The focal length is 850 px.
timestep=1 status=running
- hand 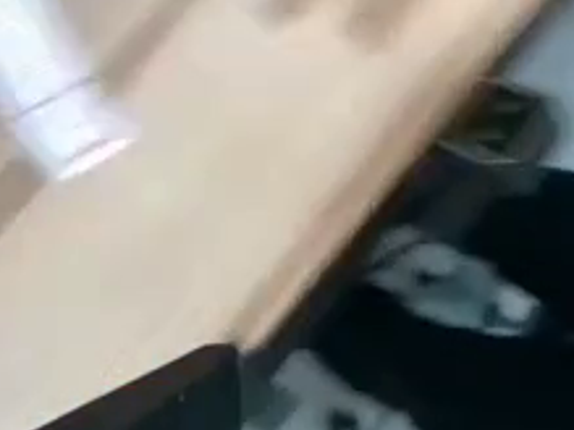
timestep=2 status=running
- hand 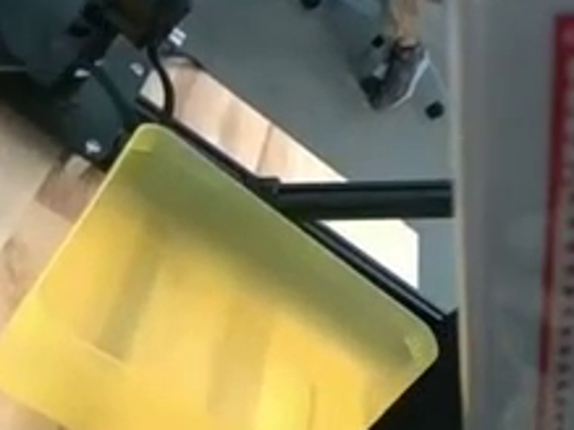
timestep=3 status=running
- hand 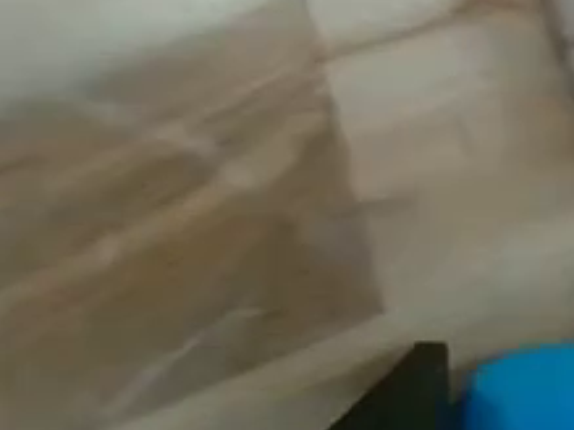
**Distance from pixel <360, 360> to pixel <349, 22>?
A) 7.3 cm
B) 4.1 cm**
B

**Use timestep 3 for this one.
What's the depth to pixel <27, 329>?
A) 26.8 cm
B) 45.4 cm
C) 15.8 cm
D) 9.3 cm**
D

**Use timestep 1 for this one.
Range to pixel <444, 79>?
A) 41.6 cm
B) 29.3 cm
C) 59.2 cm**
A

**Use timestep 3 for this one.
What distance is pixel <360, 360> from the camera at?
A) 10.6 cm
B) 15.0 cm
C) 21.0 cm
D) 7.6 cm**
A

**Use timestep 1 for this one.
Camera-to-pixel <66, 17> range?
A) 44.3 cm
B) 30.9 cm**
B

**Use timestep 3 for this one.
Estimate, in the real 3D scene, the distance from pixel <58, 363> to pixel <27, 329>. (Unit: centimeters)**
0.5 cm

